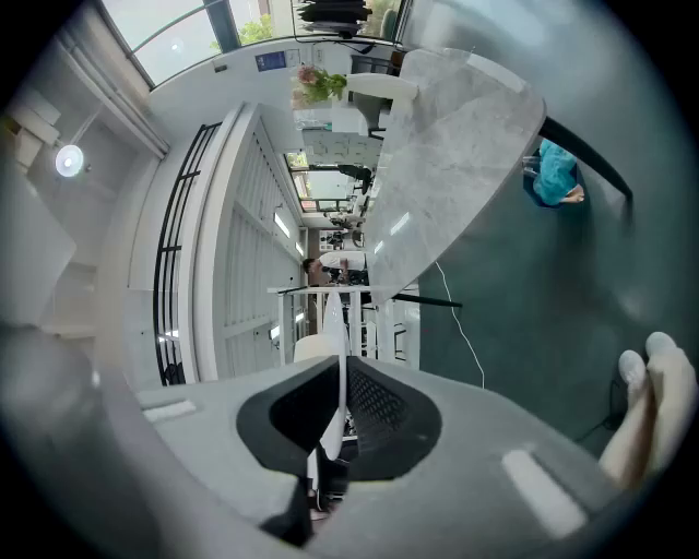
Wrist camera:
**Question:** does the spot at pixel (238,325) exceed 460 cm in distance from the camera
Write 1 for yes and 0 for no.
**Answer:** 0

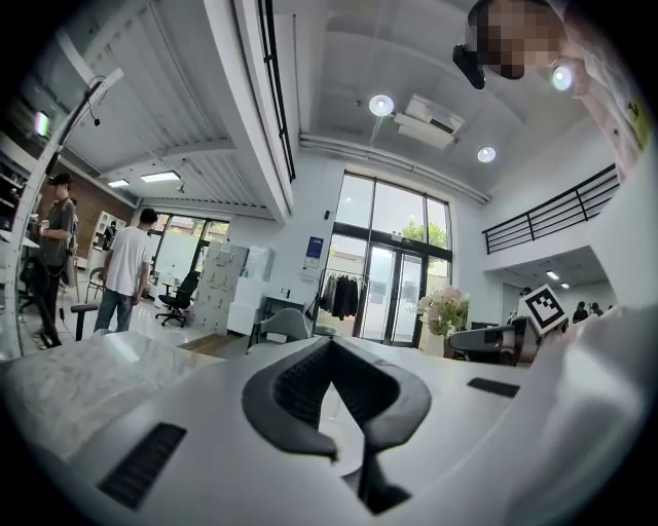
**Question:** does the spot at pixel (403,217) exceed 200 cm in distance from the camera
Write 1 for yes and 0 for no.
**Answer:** 1

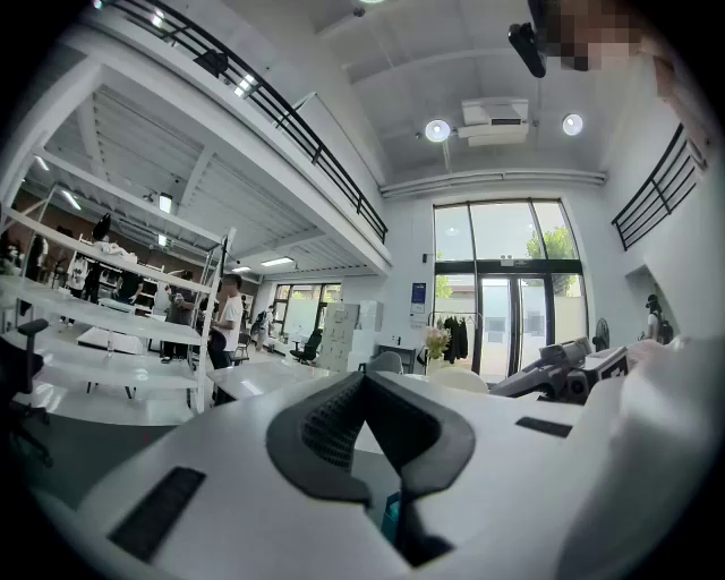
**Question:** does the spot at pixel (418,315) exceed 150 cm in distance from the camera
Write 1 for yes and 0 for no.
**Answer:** 1

